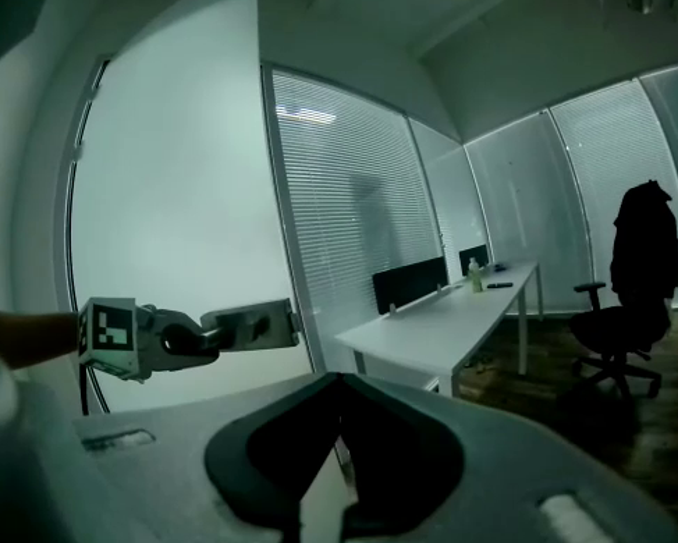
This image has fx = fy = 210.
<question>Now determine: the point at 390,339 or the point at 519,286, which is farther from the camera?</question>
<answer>the point at 519,286</answer>
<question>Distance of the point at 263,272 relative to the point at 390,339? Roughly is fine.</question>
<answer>580 mm</answer>
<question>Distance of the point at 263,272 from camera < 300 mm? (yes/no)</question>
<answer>no</answer>
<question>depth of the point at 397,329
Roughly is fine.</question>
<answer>891 mm</answer>
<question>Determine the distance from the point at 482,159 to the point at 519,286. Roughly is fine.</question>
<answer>1878 mm</answer>
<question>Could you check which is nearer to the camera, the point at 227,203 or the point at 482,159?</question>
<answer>the point at 227,203</answer>
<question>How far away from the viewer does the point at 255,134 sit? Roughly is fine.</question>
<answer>827 mm</answer>
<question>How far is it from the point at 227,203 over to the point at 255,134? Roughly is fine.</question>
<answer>376 mm</answer>
